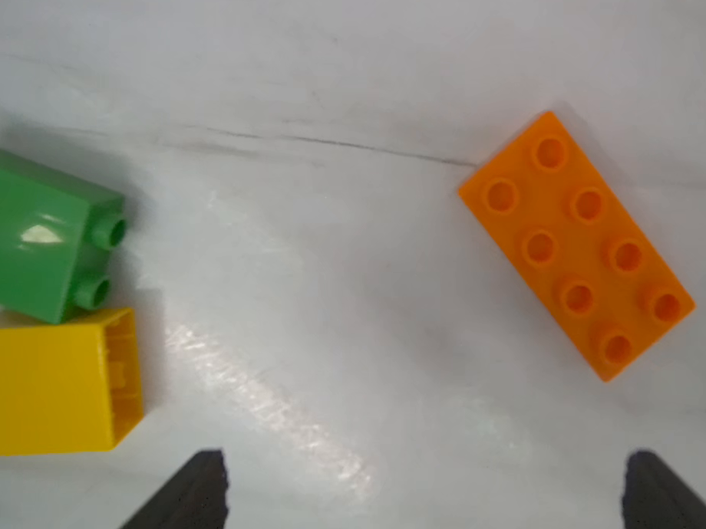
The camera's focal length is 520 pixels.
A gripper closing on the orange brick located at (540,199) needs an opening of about 31 millimetres.
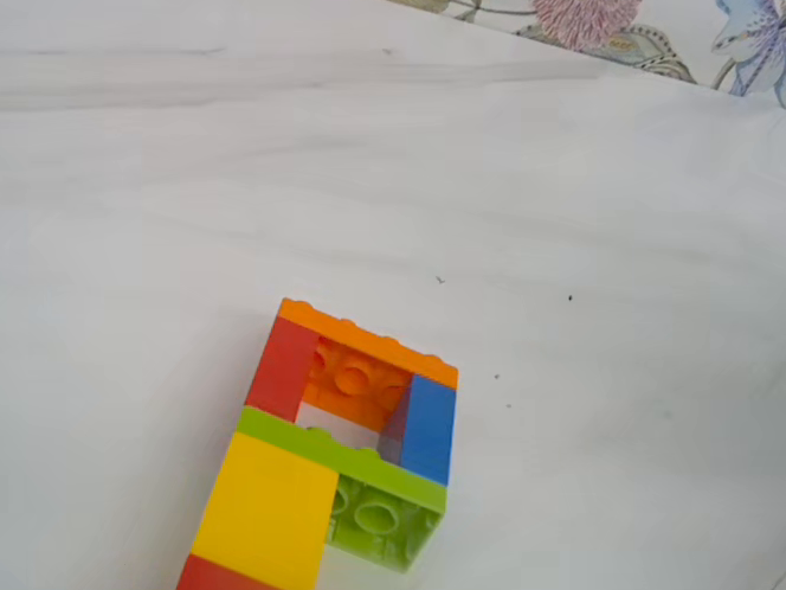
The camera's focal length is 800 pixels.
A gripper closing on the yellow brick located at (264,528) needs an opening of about 31 millimetres.
